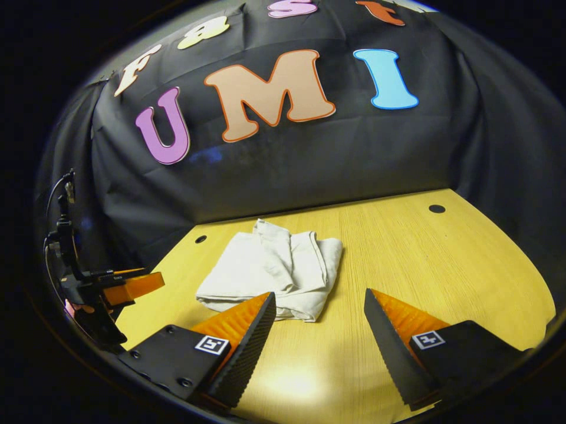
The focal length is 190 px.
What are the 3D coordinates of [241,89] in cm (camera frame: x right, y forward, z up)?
(-14.6, 44.9, 41.4)

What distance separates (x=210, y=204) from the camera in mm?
719

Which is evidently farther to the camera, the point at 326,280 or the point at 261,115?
the point at 261,115

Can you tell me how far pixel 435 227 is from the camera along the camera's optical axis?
38.8 cm

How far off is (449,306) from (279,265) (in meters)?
0.33

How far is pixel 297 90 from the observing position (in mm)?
444

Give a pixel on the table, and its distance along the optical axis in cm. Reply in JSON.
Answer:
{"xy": [440, 265], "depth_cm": 28.0}

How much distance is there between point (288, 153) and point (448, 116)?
58.2 cm

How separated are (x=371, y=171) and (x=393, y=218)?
0.19 metres

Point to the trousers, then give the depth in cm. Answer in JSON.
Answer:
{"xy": [275, 271], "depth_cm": 33.5}

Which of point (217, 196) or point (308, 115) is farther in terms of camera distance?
point (217, 196)

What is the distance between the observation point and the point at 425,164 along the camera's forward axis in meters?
0.49

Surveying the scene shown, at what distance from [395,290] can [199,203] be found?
2.412 feet

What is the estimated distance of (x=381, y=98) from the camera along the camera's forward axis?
0.41 m

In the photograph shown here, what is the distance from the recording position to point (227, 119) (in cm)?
51.7

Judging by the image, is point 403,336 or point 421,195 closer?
point 403,336

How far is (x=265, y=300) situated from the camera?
136 mm

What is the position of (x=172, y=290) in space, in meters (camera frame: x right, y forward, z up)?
(-0.337, 0.440, -0.250)

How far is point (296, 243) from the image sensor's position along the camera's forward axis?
1.400ft
